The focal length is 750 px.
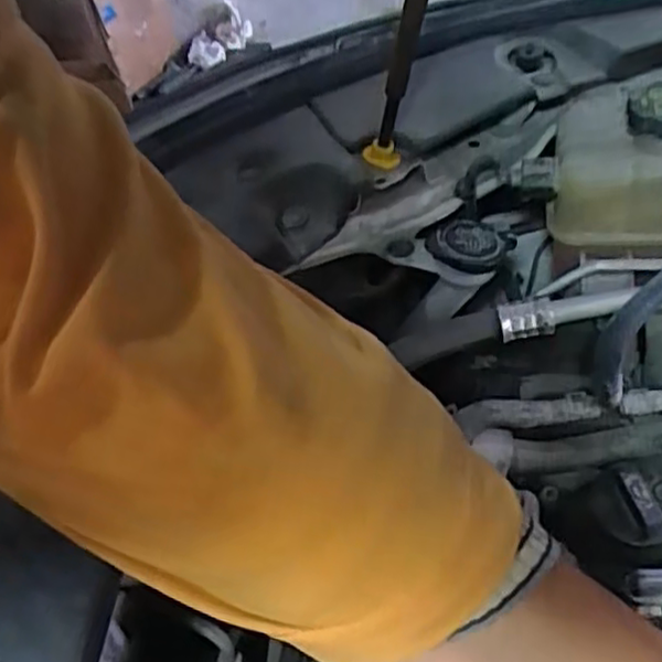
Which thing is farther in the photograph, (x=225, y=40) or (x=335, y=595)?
(x=225, y=40)

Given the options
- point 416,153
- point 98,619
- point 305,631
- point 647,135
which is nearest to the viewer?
point 305,631

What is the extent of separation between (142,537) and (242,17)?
6.097 feet

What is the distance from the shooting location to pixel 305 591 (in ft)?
0.636

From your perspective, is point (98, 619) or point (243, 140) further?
point (243, 140)

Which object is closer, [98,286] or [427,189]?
[98,286]

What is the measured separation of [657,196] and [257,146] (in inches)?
12.02

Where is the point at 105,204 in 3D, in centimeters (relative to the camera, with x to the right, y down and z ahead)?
(-5.4, -3.0, 18.1)

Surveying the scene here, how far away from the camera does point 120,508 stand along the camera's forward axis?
0.200 m

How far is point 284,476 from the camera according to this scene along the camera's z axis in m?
0.184

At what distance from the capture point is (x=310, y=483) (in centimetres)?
18.4

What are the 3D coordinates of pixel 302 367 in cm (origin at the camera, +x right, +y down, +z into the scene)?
(-0.7, 1.0, 19.6)

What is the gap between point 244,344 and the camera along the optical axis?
0.189 m

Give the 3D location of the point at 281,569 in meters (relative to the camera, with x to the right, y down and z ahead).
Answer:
(-0.012, 0.061, 0.192)

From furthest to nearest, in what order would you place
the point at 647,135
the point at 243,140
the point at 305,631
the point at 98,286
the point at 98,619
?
the point at 243,140, the point at 647,135, the point at 98,619, the point at 305,631, the point at 98,286

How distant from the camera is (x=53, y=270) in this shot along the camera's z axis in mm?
174

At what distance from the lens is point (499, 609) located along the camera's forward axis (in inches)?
7.98

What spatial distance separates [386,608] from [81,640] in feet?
0.651

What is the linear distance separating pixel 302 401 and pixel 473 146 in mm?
454

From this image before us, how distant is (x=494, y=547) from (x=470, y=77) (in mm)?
472

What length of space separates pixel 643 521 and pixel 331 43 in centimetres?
44.7

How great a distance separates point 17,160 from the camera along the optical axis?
0.164 meters

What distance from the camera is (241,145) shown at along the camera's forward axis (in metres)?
0.622
